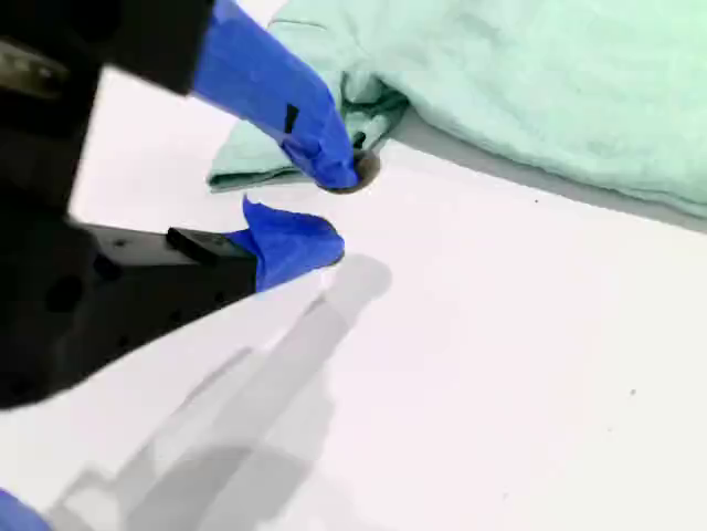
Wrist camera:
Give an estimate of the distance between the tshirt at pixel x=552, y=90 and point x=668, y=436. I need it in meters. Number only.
0.105
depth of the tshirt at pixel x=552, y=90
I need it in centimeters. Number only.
13.9
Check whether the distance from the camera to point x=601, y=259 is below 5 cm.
nope
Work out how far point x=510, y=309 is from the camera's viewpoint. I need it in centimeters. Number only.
11.9
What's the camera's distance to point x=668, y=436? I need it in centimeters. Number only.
9.2
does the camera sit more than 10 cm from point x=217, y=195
yep
